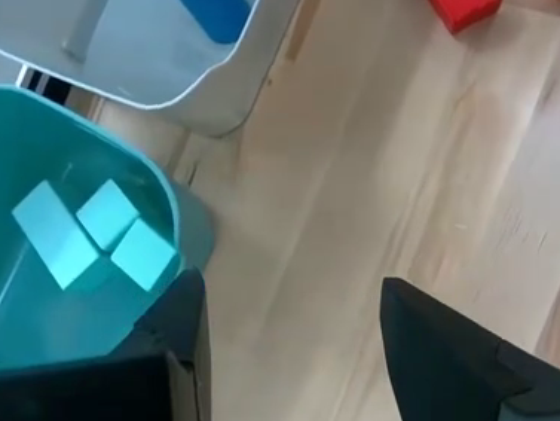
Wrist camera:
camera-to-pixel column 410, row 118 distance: 10.3 inches.
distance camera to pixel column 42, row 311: 12.0 inches.
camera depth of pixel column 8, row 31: 10.4 inches.
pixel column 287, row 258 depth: 10.6 inches.
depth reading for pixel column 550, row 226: 9.3 inches.
